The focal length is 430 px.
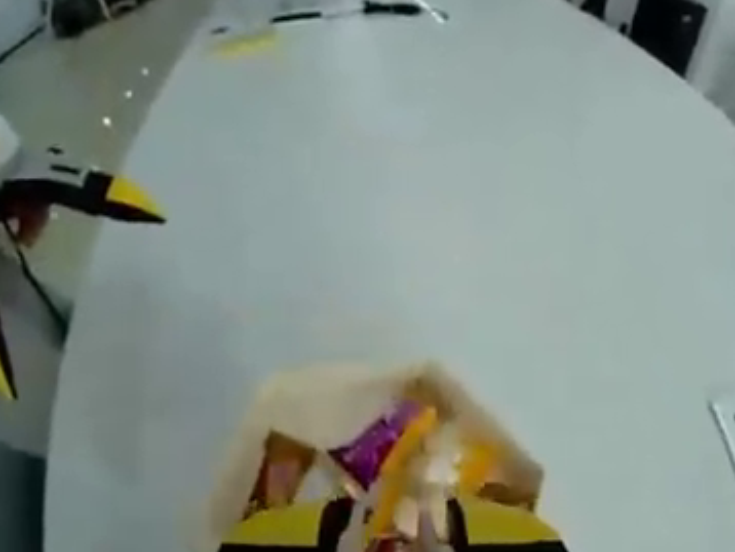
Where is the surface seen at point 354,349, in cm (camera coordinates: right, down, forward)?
(-1.1, 5.8, 33.6)

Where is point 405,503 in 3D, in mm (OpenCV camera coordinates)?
(21, 135, 233)

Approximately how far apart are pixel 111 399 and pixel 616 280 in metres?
0.48

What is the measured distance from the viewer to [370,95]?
2.002ft

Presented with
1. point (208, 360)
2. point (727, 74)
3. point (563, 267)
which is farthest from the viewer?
point (727, 74)

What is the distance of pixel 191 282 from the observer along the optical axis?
38.2 cm

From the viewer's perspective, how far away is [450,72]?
0.68m

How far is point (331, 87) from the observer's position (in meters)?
0.63

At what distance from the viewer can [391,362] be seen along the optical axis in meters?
0.33

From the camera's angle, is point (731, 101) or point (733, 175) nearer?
point (733, 175)

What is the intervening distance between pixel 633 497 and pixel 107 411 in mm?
418

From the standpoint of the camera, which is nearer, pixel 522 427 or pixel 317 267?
pixel 522 427

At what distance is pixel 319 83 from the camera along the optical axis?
0.64m

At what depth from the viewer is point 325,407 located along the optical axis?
294 millimetres

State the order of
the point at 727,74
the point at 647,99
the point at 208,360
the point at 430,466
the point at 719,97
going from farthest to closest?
the point at 719,97 → the point at 727,74 → the point at 647,99 → the point at 208,360 → the point at 430,466

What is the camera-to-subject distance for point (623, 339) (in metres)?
0.34

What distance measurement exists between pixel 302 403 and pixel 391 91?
0.50 metres

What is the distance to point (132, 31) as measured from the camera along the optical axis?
150.17 inches

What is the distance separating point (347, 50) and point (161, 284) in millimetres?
582

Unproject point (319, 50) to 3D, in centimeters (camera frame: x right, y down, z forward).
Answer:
(-9.6, -42.9, 74.3)

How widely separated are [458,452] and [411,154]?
358 mm

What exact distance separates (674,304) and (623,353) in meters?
0.10
